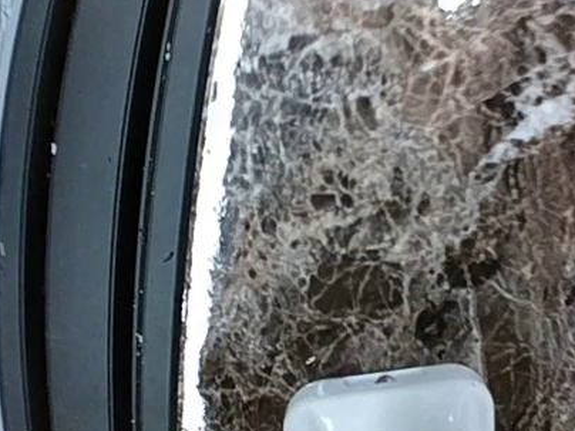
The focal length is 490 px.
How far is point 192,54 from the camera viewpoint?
4.43 inches

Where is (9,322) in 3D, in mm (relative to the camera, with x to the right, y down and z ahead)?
(-80, 30, 123)

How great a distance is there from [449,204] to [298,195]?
3.5 centimetres

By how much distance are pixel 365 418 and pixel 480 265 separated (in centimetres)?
4.5

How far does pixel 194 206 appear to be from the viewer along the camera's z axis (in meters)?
0.115

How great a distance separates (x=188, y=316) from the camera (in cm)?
11.8

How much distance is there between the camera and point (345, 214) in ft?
0.367

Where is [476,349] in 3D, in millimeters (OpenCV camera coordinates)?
(46, 33, 111)

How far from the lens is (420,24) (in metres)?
0.106

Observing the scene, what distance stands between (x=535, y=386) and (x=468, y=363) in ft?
0.068

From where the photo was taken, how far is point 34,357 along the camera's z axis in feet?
0.408

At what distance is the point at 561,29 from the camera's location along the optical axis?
102mm

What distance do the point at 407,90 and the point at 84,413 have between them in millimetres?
122

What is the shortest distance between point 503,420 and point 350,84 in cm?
9.4

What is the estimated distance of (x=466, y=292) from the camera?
0.361ft

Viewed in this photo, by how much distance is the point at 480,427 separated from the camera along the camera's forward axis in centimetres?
9.8

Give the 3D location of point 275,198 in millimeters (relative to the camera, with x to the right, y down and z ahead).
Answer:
(-3, -4, 113)

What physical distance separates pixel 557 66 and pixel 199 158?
0.090 m
